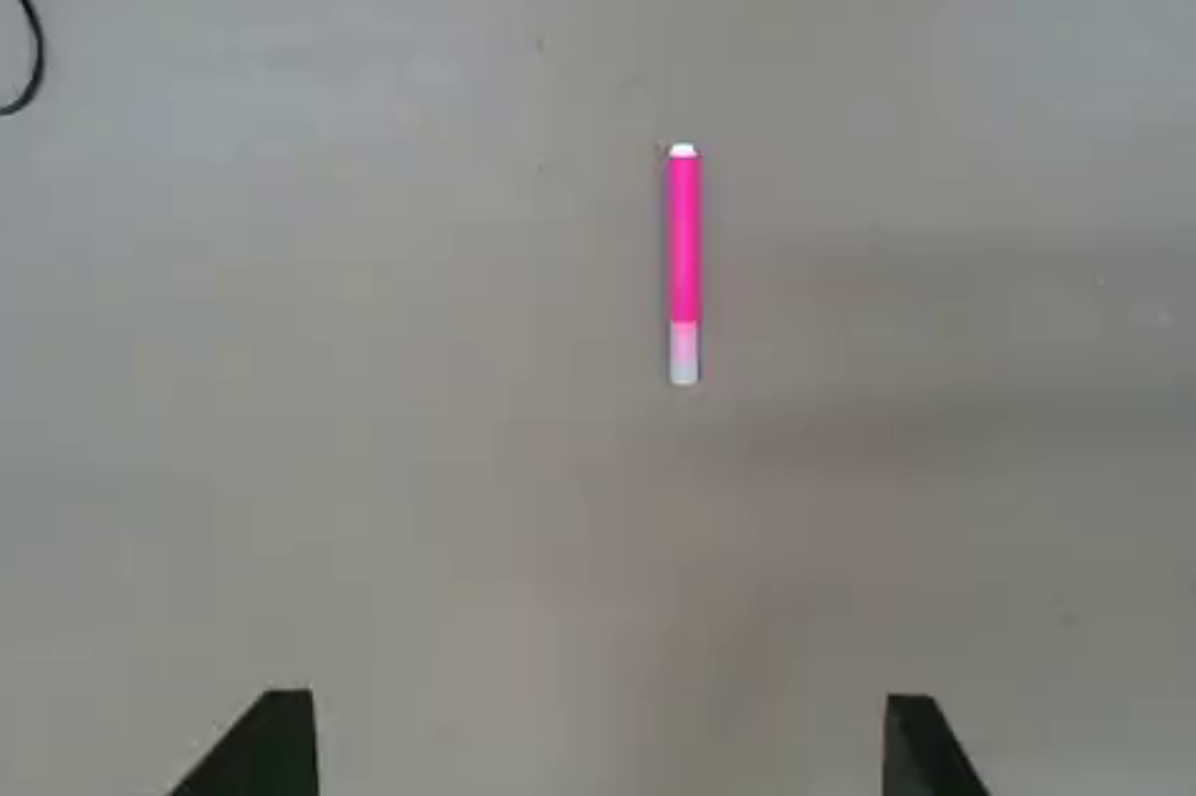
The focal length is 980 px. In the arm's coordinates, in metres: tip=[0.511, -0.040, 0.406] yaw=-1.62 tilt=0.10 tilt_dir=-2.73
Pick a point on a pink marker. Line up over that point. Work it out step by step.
Pink marker: pixel (684, 231)
Where the gripper would land: (623, 329)
Error right in the image ≈ 0.034 m
Error up in the image ≈ 0.056 m
Image right, in the arm's axes = (cos(yaw), sin(yaw)) = (cos(-1.62), sin(-1.62)) = (-0.049, -0.999)
Image up, in the arm's axes = (-sin(yaw), cos(yaw)) = (0.999, -0.049)
Move = error right × image right + error up × image up = 0.034 × (-0.049, -0.999) + 0.056 × (0.999, -0.049) = (0.054, -0.037) m
Goal = tip + move = (0.511, -0.040) + (0.054, -0.037) = (0.565, -0.077) m
Distance to move = √(0.054² + (-0.037)²) = 0.065 m
Lined up already (within 0.02 m)? 0.065 ≥ 0.02, so no
